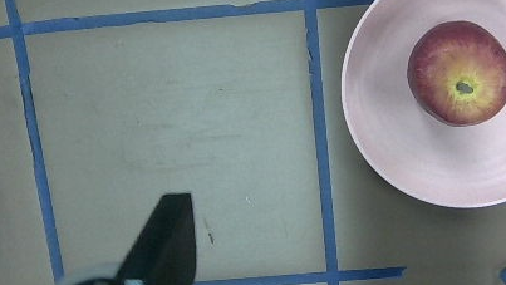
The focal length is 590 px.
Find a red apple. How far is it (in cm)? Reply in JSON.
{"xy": [460, 67], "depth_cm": 40.6}
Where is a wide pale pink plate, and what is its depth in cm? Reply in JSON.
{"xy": [487, 162], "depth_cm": 48.5}
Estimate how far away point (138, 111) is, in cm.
48.9
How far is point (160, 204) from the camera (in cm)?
13.8
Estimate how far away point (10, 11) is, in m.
0.475
